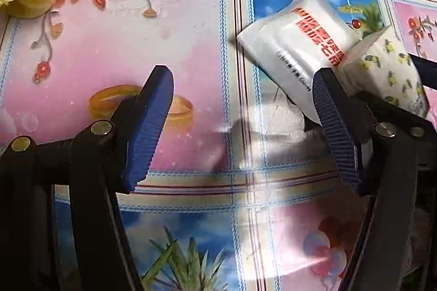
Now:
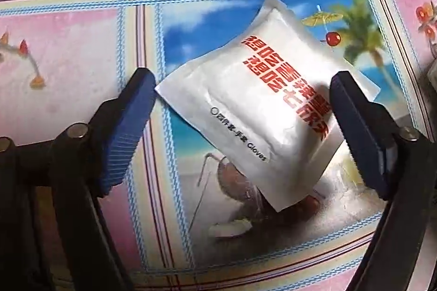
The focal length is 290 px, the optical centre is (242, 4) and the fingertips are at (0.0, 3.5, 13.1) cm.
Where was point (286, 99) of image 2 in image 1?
[323, 50]
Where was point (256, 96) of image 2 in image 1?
[305, 46]
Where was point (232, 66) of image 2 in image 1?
[289, 25]
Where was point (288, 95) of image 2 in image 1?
[324, 47]
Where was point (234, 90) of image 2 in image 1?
[292, 41]
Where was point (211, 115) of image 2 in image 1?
[276, 57]
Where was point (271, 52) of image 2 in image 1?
[312, 19]
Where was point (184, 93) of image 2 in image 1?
[260, 39]
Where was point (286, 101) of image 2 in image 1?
[322, 51]
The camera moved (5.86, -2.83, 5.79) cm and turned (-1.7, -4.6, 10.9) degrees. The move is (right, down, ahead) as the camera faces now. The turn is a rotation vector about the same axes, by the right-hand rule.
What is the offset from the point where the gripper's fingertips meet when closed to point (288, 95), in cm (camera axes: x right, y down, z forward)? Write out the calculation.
Match in image 1: (324, 47)
Lens distortion: small
With the camera's turn undone = (324, 47) rotated by (1.7, 4.6, -10.9) degrees = (355, 20)
Disparity in y = 20 - 95 = -75 px
Pixels from centre = 20 - 4 = 16 px
Depth = (focal length * move down - pixels from centre * move ahead) / disparity = (290 * (-2.83) - 16 * 5.79) / (-75) = (-820.7 - 92.64) / (-75) = -913.34 / (-75) = 12.2 cm
Right of the camera ≈ 2.0 cm
Down from the camera ≈ 4.0 cm
Offset = (right, down, depth) - fingertips = (2.0, 4.0, 12.2) - (0.0, 3.5, 13.1) = (2.0, 0.5, -0.9) cm
Would the fingertips close on that exact spot? maybe
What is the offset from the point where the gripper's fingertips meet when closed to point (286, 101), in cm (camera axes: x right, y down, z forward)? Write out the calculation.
Match in image 1: (322, 51)
Lens distortion: too large to triangulate
Estimated depth ≈ 11.2 cm
Right of the camera ≈ 1.8 cm
Down from the camera ≈ 4.0 cm
Offset = (right, down, depth) - fingertips = (1.8, 4.0, 11.2) - (0.0, 3.5, 13.1) = (1.8, 0.5, -1.9) cm
Would the fingertips close on that exact spot? yes
